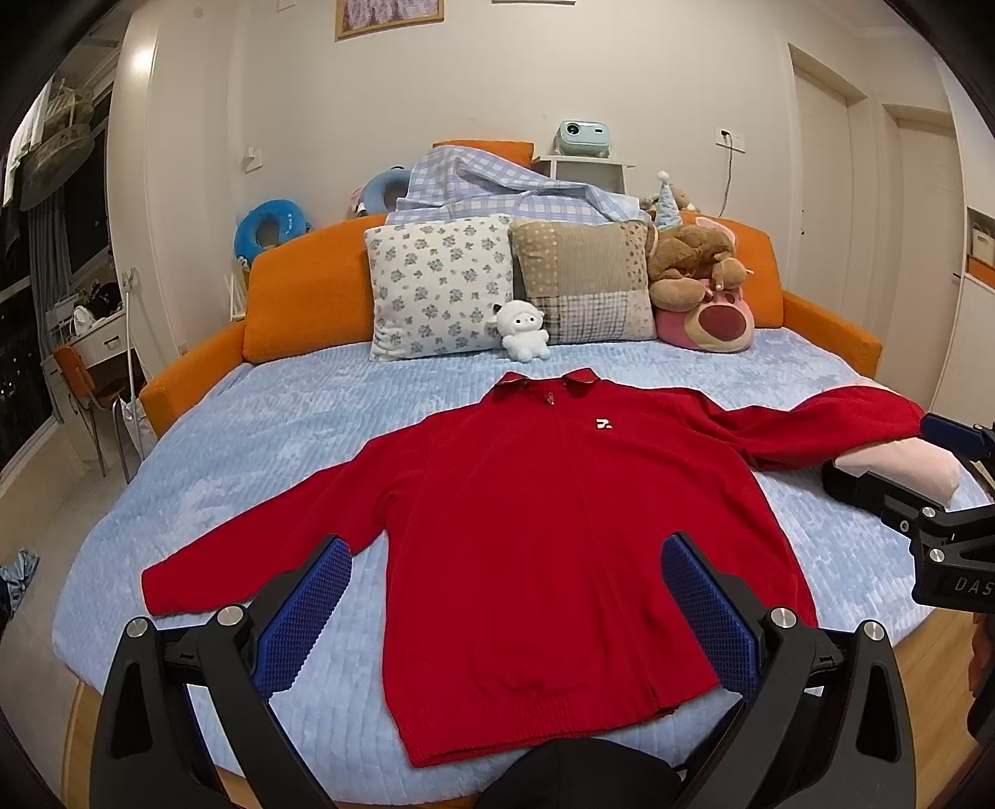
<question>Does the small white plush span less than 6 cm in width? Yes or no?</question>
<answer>no</answer>
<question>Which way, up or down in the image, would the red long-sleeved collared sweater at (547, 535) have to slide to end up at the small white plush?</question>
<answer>up</answer>
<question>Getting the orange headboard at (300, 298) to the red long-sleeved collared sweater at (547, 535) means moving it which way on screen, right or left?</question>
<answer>right</answer>
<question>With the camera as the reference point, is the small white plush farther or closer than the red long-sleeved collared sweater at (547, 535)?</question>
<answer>farther</answer>
